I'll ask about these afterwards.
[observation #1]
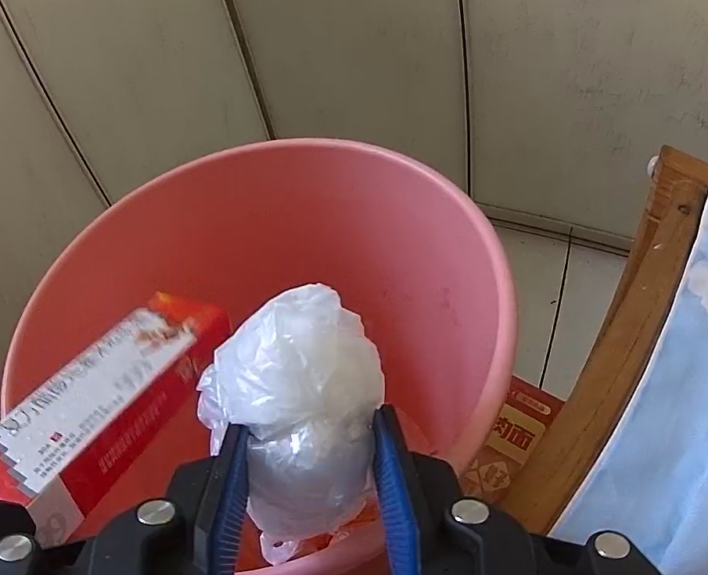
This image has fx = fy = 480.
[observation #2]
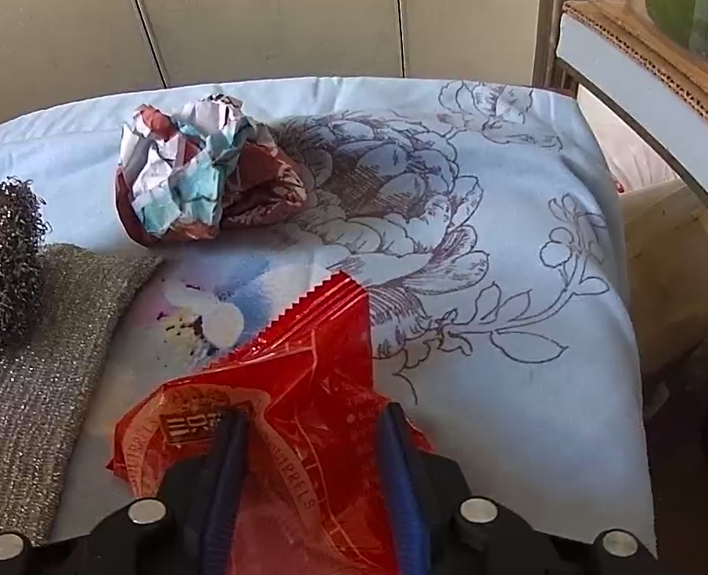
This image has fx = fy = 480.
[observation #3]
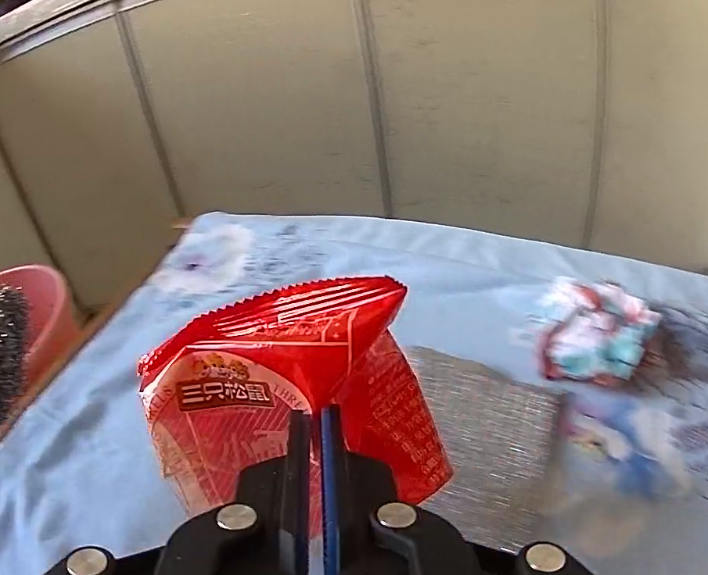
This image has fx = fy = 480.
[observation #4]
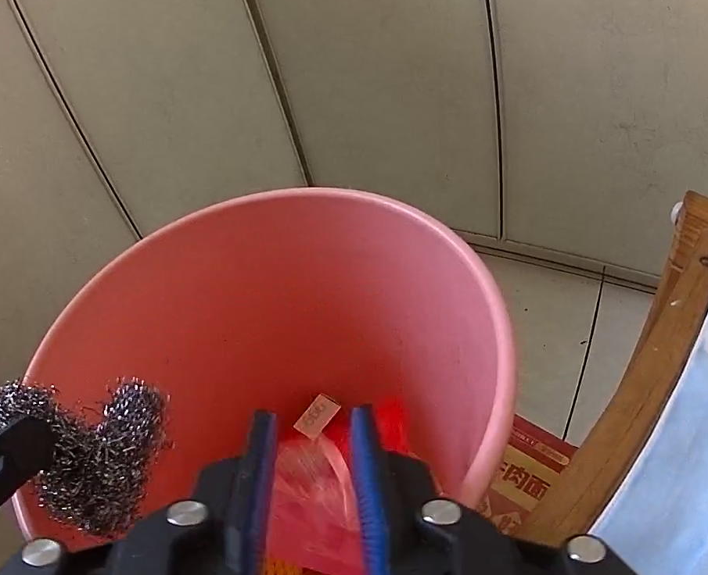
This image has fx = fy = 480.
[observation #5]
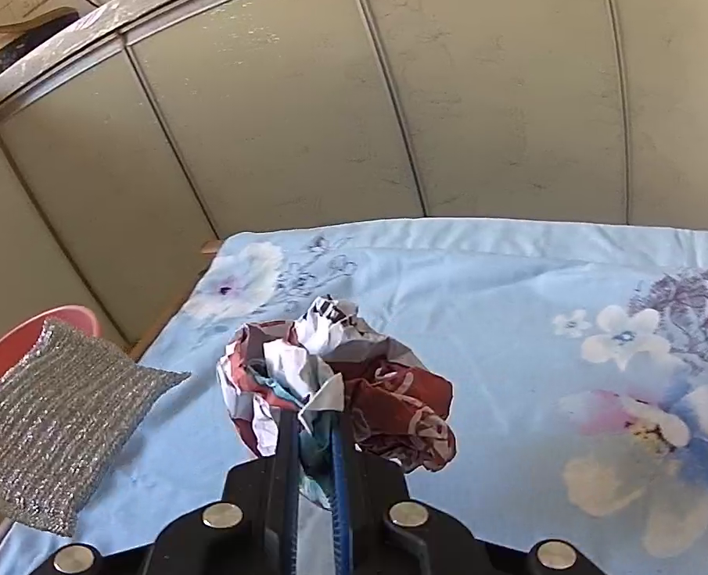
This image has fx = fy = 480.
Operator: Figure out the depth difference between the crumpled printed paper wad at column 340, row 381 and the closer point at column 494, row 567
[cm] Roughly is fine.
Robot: 5 cm
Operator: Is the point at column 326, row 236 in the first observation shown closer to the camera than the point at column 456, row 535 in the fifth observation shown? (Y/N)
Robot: N
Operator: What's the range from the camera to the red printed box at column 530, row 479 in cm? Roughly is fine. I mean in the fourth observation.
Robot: 35 cm
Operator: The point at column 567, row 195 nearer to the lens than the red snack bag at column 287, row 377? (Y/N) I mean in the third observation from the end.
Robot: N
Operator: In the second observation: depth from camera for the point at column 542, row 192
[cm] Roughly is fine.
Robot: 17 cm
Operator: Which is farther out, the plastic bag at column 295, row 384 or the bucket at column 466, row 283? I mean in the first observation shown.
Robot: The bucket
